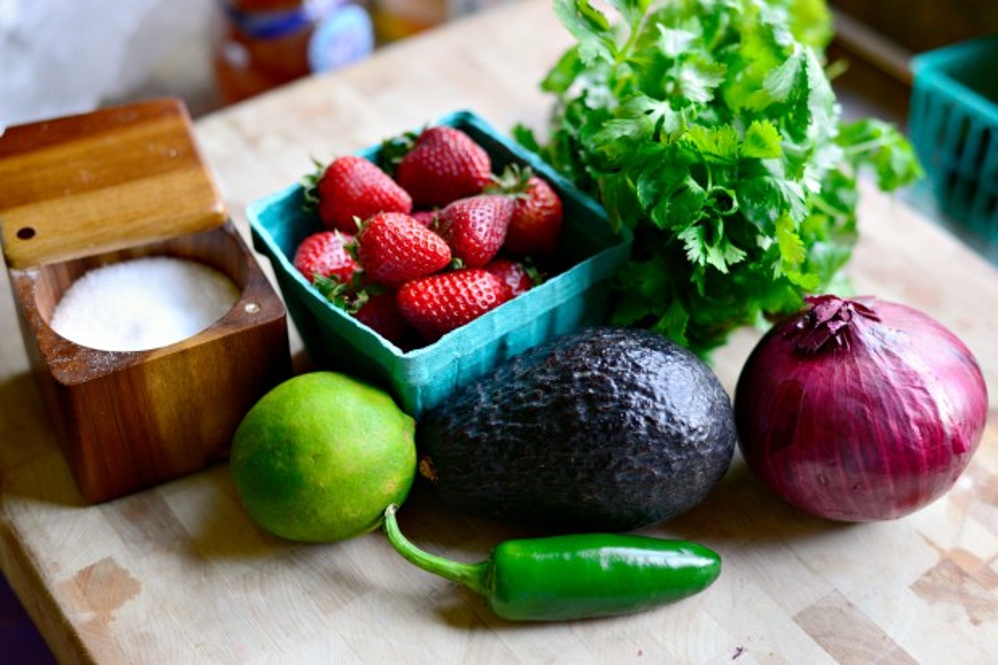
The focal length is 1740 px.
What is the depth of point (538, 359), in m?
0.595
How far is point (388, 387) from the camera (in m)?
0.598
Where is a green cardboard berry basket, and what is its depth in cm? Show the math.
Position in the image: (482, 334)
Endpoints: (288, 311), (626, 256)
Size in pixels = √((626 − 288)² + (311 − 256)²) = 342 px
Physical size ≈ 12.0 cm
Depth = focal length × physical size ÷ size in pixels = 1740 × 12.0 ÷ 342 = 61.1 cm
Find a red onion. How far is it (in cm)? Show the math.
Position in the image: (860, 408)
Endpoints: (734, 408), (985, 408)
Size in pixels = 985 − 734 = 251 px
Physical size ≈ 8.4 cm
Depth = focal length × physical size ÷ size in pixels = 1740 × 8.4 ÷ 251 = 58.2 cm
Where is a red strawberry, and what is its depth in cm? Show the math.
Position in the image: (448, 300)
Endpoints: (403, 313), (503, 287)
Size in pixels = √((503 − 403)² + (313 − 287)²) = 103 px
Physical size ≈ 3.5 cm
Depth = focal length × physical size ÷ size in pixels = 1740 × 3.5 ÷ 103 = 59.1 cm
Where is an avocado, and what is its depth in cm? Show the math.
Position in the image: (581, 433)
Endpoints: (420, 453), (733, 414)
Size in pixels = √((733 − 420)² + (453 − 414)²) = 315 px
Physical size ≈ 10.5 cm
Depth = focal length × physical size ÷ size in pixels = 1740 × 10.5 ÷ 315 = 58.0 cm
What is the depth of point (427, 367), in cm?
58.2
